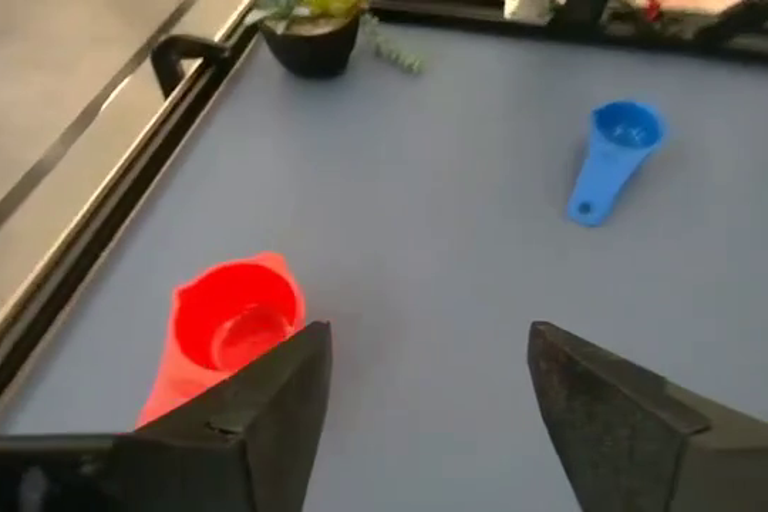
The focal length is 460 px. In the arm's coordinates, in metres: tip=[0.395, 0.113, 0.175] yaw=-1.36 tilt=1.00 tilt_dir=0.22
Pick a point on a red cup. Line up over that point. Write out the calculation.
Red cup: at (232, 320)
Where the gripper would land: (413, 492)
Error right in the picture ≈ -0.118 m
Error up in the picture ≈ 0.103 m
Picture right, in the arm's axes = (cos(yaw), sin(yaw)) = (cos(-1.36), sin(-1.36)) = (0.209, -0.978)
Picture up, in the arm's axes = (-sin(yaw), cos(yaw)) = (0.978, 0.209)
Move = error right × picture right + error up × picture up = -0.118 × (0.209, -0.978) + 0.103 × (0.978, 0.209) = (0.076, 0.137) m
New position = tip + move = (0.395, 0.113) + (0.076, 0.137) = (0.471, 0.250) m
Distance to move = √(0.076² + 0.137²) = 0.157 m
Lined up to begin with (within 0.02 m)? 0.157 ≥ 0.02, so no
